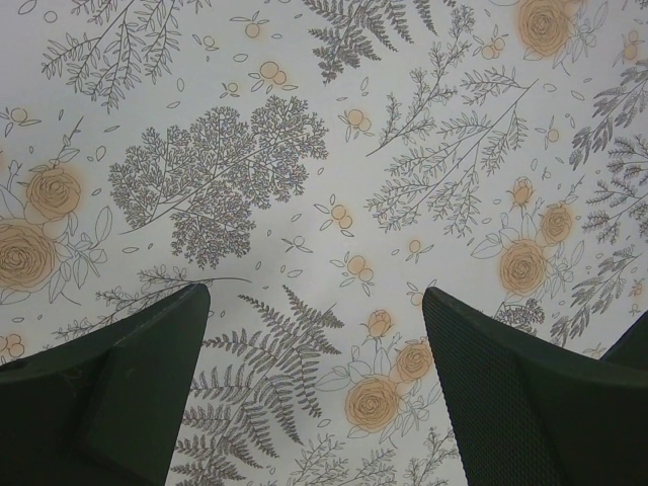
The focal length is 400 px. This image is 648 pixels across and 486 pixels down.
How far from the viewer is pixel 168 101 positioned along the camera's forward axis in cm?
22.7

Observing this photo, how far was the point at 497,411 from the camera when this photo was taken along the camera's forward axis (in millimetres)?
88

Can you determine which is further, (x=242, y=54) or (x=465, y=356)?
(x=242, y=54)

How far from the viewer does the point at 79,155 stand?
0.220m

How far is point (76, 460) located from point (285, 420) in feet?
0.677

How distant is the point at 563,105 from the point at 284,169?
0.208 meters

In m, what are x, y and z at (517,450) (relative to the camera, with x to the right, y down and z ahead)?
(0.040, 0.041, 0.079)

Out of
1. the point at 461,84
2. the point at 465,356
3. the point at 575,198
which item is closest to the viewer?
the point at 465,356

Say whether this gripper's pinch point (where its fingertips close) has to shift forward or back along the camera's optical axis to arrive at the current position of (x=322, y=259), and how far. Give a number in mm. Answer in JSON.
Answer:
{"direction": "forward", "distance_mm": 107}

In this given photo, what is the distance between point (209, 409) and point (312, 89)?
0.210 m

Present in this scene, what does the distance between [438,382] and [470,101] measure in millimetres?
197

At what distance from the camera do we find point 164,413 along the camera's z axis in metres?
0.110

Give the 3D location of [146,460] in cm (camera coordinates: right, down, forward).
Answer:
(-4.3, 5.4, 9.9)

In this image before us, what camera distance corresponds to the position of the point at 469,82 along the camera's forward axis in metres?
0.265

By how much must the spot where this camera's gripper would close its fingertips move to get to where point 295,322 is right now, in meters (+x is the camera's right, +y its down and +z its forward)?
(-0.012, 0.031, 0.107)

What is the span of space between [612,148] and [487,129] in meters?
0.108

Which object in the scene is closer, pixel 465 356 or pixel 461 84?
pixel 465 356

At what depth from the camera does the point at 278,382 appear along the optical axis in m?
0.258

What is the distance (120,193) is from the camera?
226 mm

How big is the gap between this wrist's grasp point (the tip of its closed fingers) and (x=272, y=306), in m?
0.108

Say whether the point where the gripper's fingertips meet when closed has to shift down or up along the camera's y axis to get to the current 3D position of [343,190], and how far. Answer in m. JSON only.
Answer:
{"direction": "up", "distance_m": 0.054}

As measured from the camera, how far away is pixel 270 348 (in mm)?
255

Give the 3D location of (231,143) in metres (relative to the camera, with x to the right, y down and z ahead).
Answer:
(-0.050, -0.062, 0.237)

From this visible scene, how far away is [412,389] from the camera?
28.0cm

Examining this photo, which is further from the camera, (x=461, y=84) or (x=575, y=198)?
(x=575, y=198)

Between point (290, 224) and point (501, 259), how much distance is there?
15.6 centimetres

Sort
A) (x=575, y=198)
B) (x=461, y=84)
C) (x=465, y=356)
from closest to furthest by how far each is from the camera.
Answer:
1. (x=465, y=356)
2. (x=461, y=84)
3. (x=575, y=198)
